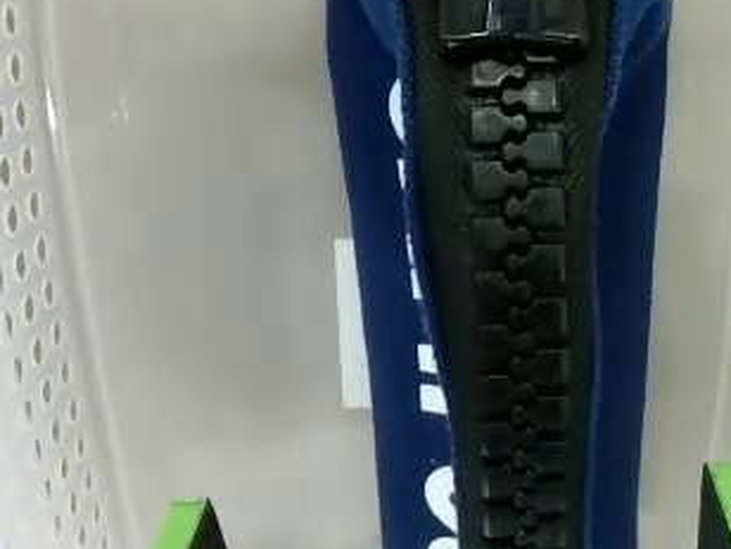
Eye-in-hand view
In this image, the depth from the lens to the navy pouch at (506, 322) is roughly 13 cm.
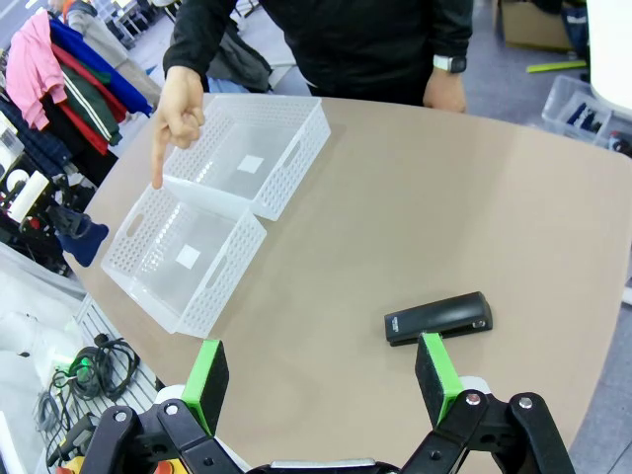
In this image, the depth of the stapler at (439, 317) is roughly 35 cm.
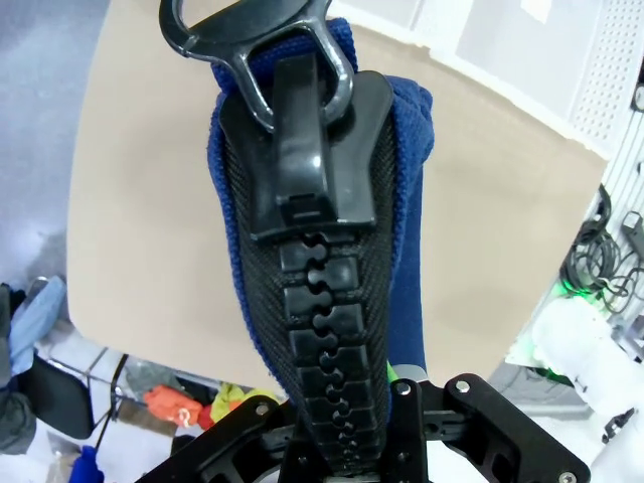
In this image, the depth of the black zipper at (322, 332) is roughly 6 cm.
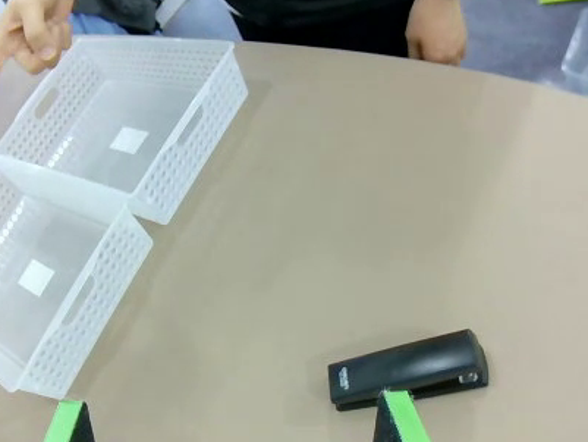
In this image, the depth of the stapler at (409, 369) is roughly 36 cm.
